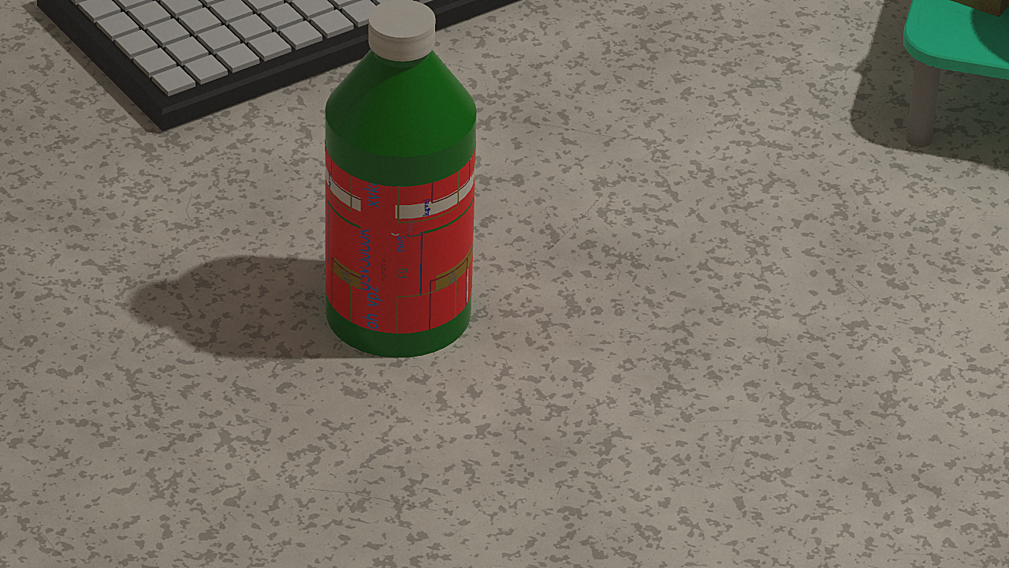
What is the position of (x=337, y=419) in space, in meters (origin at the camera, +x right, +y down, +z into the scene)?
(-0.077, 0.062, 1.744)

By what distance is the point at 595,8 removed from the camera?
2.01 metres

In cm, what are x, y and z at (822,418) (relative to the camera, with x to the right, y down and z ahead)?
(14.7, 6.2, 175.4)

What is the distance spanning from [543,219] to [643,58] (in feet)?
0.48

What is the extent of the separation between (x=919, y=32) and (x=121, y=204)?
0.41 metres

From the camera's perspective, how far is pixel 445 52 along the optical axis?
6.471 feet

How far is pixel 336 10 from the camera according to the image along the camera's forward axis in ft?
6.46

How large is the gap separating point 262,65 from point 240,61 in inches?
0.47

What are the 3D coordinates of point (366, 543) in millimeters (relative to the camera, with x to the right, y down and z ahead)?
(-61, 115, 1680)

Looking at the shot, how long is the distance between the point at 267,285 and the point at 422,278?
0.332 feet

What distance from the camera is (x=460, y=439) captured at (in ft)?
5.69

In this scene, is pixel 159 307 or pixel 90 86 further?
pixel 90 86

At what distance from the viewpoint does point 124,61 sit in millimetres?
1935

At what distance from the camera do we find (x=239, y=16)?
1964 millimetres

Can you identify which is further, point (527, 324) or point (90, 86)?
point (90, 86)

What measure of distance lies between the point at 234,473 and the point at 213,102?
273mm

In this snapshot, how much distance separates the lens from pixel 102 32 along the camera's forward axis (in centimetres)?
195.4

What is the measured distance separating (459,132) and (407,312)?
97mm

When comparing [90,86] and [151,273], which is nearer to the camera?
[151,273]

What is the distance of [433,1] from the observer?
198.4 cm

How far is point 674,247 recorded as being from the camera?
1850 mm
